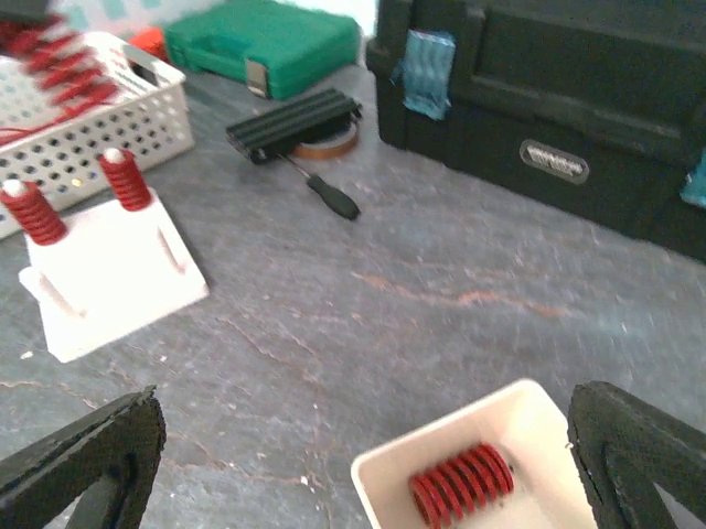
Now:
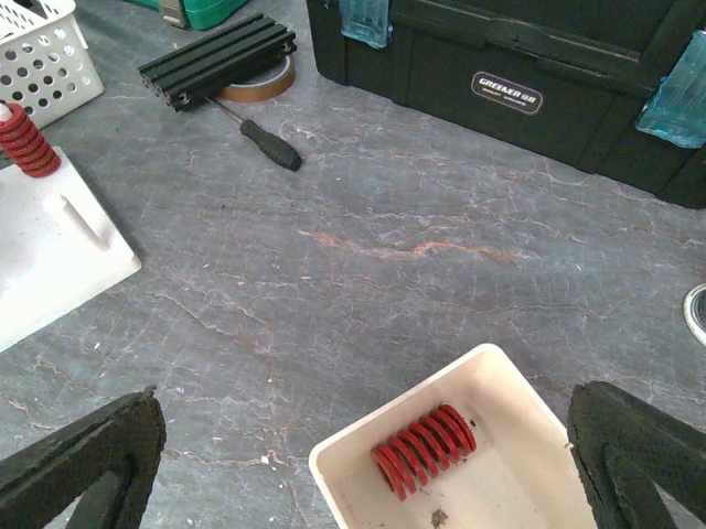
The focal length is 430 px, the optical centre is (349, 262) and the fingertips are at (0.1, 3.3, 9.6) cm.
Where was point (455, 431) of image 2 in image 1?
[493, 469]
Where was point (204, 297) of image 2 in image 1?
[261, 324]
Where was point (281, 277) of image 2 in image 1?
[333, 313]
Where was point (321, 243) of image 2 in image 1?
[372, 285]
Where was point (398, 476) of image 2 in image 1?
[434, 508]
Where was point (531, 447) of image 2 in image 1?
[569, 496]
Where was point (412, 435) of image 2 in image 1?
[450, 469]
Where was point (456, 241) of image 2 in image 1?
[500, 294]
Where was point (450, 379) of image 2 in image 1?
[488, 415]
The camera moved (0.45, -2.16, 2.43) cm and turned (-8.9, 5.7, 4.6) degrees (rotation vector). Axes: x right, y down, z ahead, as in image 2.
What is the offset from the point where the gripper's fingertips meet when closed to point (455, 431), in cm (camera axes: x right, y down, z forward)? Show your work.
Match in image 1: (493, 469)
Lens distortion: small
With the camera's turn undone = (493, 469) rotated by (8.9, -5.7, -4.6) degrees = (452, 378)
Disparity in y = 378 - 431 = -53 px
Pixels from centre = 378 - 262 = 116 px
Depth = (focal length * move down - pixels from centre * move ahead) / disparity = (430 * (-2.16) - 116 * 2.43) / (-53) = (-928.8 - 281.88) / (-53) = -1210.68 / (-53) = 22.8 cm
Right of the camera = (x - centre x) * depth / focal length = (455 - 349) * 22.8 / 430 = 5.6 cm
Down from the camera = (y - centre y) * depth / focal length = (431 - 262) * 22.8 / 430 = 9.0 cm
Offset = (right, down, depth) - fingertips = (5.6, 9.0, 22.8) - (0.1, 3.3, 9.6) = (5.5, 5.7, 13.2) cm
If I closed now, would that point be between the fingertips? no
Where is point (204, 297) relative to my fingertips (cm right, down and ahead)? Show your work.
Match in image 1: (261, 324)
Lens distortion: small
With the camera's turn undone = (261, 324) rotated by (8.9, -5.7, -4.6) degrees = (219, 266)
Disparity in y = 266 - 297 = -31 px
Pixels from centre = 266 - 262 = 4 px
Depth = (focal length * move down - pixels from centre * move ahead) / disparity = (430 * (-2.16) - 4 * 2.43) / (-31) = (-928.8 - 9.72) / (-31) = -938.52 / (-31) = 30.3 cm
Right of the camera = (x - centre x) * depth / focal length = (204 - 349) * 30.3 / 430 = -10.2 cm
Down from the camera = (y - centre y) * depth / focal length = (297 - 262) * 30.3 / 430 = 2.5 cm
Offset = (right, down, depth) - fingertips = (-10.2, 2.5, 30.3) - (0.1, 3.3, 9.6) = (-10.3, -0.8, 20.7) cm
If I closed now, would that point be between the fingertips? no
